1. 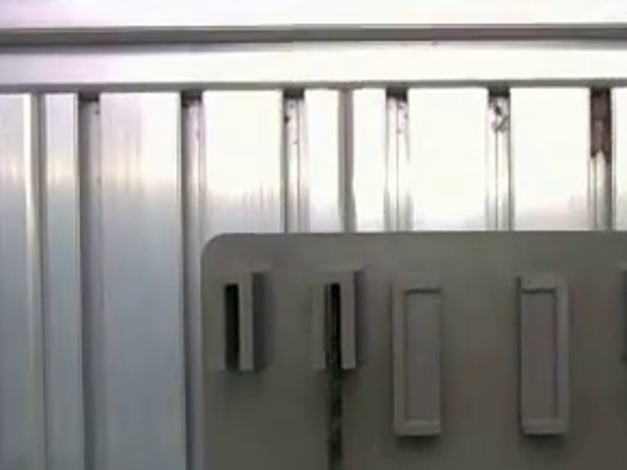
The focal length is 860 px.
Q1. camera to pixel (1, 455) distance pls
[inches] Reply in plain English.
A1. Pixel (1, 455) is at a depth of 13.6 inches.

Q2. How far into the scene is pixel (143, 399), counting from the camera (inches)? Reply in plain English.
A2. The distance from the camera to pixel (143, 399) is 13.4 inches.

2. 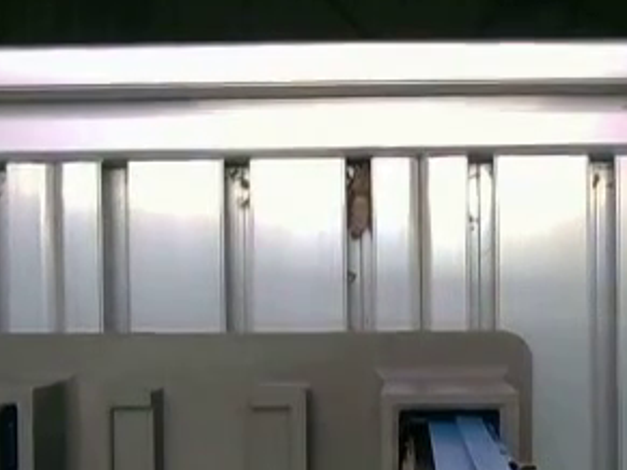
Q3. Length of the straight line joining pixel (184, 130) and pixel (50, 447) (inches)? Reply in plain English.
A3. Measured point to point, pixel (184, 130) and pixel (50, 447) are 4.2 inches apart.

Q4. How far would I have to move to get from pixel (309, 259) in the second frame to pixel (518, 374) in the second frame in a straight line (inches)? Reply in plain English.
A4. The distance from pixel (309, 259) in the second frame to pixel (518, 374) in the second frame is 3.0 inches.

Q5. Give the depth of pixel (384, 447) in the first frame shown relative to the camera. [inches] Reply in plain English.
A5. The camera sees pixel (384, 447) in the first frame shown at a depth of 12.6 inches.

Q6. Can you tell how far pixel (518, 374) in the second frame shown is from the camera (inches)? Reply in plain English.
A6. In camera coordinates, pixel (518, 374) in the second frame shown has a depth of 10.4 inches.

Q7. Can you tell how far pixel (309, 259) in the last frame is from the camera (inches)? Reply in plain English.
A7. The distance between the lens and pixel (309, 259) in the last frame is 11.1 inches.

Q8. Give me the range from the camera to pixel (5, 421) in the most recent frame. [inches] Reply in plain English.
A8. The camera is separated from pixel (5, 421) in the most recent frame by 10.2 inches.

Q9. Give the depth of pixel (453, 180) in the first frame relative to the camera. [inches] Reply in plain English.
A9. The z-distance from the camera to pixel (453, 180) in the first frame is 13.0 inches.

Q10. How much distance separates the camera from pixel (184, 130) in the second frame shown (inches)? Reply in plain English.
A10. The depth at pixel (184, 130) in the second frame shown is 11.4 inches.

